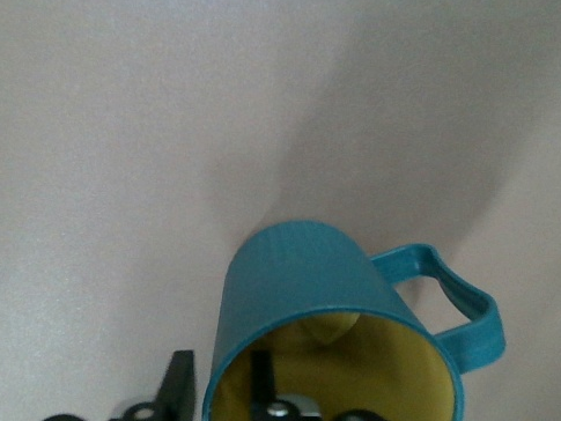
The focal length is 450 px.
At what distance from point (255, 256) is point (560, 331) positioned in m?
0.18

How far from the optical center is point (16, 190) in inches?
8.30

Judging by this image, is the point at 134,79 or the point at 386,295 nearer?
the point at 386,295

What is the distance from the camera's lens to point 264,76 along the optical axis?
20.6 cm

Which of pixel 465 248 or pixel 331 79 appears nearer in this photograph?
pixel 331 79

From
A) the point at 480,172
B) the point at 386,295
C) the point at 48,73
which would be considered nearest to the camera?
the point at 386,295

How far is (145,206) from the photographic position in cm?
21.8

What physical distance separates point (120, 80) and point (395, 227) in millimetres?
150

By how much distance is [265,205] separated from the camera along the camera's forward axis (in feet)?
0.73

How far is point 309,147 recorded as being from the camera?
0.22 meters

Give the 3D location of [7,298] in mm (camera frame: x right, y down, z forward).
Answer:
(-144, 47, 226)

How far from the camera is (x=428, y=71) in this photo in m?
0.21

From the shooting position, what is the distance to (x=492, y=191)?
0.752 ft

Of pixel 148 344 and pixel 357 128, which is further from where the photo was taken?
pixel 148 344

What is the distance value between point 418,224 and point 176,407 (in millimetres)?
153

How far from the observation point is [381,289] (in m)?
0.16

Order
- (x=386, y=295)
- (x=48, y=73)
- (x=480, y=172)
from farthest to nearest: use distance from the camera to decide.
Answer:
(x=480, y=172), (x=48, y=73), (x=386, y=295)

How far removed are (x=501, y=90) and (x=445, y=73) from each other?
0.03m

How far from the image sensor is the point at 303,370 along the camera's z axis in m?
0.21

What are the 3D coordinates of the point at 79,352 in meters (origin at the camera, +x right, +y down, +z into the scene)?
(-0.110, 0.077, 0.237)

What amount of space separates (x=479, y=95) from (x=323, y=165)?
81 mm

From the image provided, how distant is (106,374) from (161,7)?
0.19 metres

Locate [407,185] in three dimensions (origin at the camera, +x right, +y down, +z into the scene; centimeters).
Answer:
(6.2, -1.2, 22.4)
